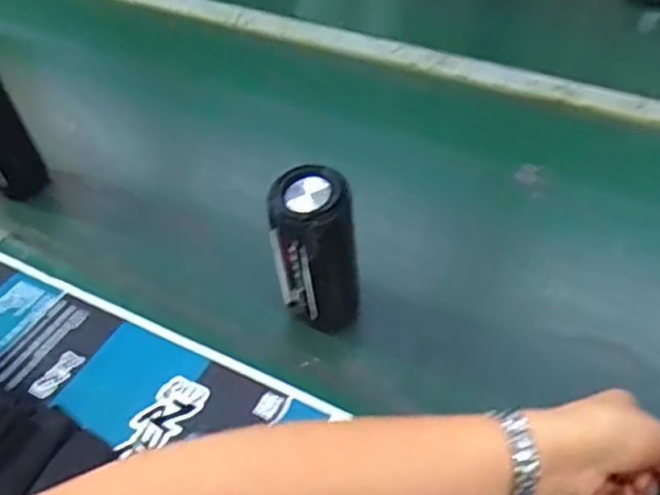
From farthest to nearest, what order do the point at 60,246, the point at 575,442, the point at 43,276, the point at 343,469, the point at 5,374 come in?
the point at 60,246, the point at 43,276, the point at 5,374, the point at 575,442, the point at 343,469

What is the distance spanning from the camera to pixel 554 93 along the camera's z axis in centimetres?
77.3

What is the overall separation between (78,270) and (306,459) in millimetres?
393

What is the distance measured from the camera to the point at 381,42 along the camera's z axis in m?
0.864

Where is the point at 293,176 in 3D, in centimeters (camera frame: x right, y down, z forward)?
(-2.7, -5.2, 47.0)

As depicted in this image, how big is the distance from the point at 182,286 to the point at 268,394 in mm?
173

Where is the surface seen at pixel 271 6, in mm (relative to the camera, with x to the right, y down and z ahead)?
(-142, -588, 1538)

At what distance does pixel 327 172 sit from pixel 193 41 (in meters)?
0.508

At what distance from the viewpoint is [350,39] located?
0.875m

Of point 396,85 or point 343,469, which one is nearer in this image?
point 343,469

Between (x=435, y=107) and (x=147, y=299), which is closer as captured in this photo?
(x=147, y=299)

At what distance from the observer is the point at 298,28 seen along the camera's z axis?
35.89 inches

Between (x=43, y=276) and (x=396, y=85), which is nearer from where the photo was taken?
(x=43, y=276)

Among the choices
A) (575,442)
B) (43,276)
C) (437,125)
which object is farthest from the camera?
(437,125)

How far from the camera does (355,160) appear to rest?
2.276 feet

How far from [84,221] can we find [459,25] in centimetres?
102.5

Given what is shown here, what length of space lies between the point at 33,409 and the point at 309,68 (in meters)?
0.518

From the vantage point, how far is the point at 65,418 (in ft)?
1.526

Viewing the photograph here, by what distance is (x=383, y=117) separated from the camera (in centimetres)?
74.2

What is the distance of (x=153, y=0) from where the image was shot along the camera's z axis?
3.169 ft

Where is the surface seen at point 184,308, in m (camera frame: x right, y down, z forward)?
(-0.135, 0.057, 0.586)

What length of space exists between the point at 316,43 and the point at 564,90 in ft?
1.082

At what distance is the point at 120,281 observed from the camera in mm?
601
